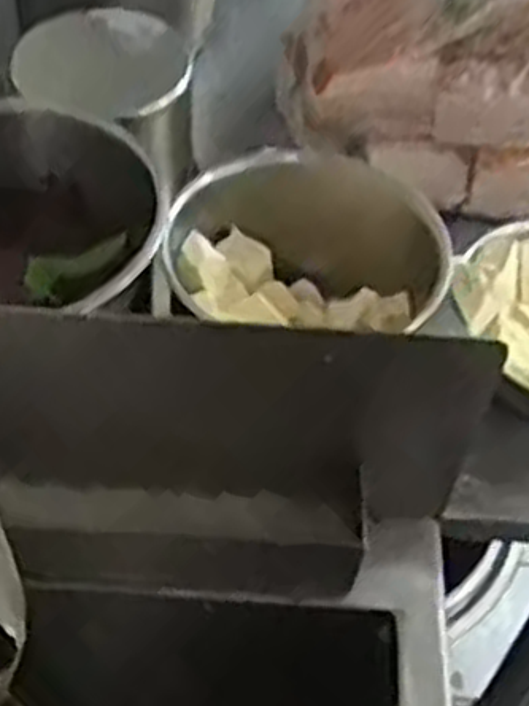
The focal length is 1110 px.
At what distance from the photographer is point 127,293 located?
61.5cm

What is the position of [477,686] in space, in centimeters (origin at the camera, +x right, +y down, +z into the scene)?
(21.8, 33.9, 113.0)

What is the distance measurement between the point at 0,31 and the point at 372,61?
1.149 ft

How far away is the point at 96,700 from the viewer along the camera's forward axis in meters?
0.73

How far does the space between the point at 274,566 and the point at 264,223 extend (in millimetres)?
370

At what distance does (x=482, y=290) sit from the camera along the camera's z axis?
666mm

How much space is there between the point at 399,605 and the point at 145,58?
402mm

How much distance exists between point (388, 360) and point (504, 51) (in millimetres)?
285

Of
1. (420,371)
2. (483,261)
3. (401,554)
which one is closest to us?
(420,371)

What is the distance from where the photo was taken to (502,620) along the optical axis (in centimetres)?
109.3

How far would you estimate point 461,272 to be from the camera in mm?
678

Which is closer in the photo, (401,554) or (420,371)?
(420,371)

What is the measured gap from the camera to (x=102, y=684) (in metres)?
0.73

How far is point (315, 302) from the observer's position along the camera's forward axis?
70.4 cm

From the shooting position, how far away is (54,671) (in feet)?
2.38

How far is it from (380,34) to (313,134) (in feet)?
0.30

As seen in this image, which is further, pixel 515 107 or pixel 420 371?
pixel 515 107

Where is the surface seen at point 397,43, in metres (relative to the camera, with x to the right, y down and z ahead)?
(0.081, -0.191, 0.769)

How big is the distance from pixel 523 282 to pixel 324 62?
20.7 centimetres

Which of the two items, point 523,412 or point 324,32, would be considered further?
point 324,32

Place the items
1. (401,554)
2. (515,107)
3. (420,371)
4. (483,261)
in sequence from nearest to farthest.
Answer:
(420,371) < (401,554) < (483,261) < (515,107)

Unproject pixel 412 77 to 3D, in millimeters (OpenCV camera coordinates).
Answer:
(92, -173, 777)

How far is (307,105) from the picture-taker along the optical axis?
0.82 meters
